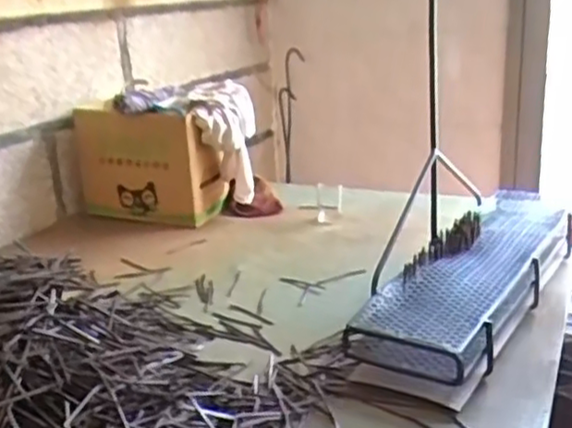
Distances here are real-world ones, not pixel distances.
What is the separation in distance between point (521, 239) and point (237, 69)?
1.849 meters

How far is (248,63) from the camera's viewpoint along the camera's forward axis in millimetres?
2742

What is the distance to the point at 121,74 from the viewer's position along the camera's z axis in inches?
70.87

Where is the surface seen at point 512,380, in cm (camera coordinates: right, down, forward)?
(28.2, 20.8, 88.1)

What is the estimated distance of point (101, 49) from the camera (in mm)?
1732

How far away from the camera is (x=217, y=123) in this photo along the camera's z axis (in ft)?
4.774

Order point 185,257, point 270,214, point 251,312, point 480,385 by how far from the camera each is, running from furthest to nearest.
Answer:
point 270,214, point 185,257, point 251,312, point 480,385

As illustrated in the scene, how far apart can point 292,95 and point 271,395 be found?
1.597 metres

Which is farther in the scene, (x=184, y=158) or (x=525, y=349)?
(x=184, y=158)

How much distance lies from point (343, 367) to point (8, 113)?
37.85 inches

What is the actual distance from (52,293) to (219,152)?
790mm

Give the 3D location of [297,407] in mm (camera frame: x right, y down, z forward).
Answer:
(13, 227, 825)

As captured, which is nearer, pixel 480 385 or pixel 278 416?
pixel 278 416

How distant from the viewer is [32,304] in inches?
28.67

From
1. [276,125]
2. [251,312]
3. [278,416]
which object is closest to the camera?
[278,416]

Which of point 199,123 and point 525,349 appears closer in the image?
point 525,349

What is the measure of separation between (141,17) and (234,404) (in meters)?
1.260

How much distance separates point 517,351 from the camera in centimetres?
94.2

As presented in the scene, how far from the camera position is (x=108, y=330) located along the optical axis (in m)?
0.834

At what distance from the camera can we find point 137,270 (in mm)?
1305

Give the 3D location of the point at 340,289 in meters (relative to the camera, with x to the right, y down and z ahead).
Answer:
(0.091, 0.125, 1.173)

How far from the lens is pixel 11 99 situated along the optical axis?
1476 mm

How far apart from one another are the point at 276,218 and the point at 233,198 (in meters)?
0.139
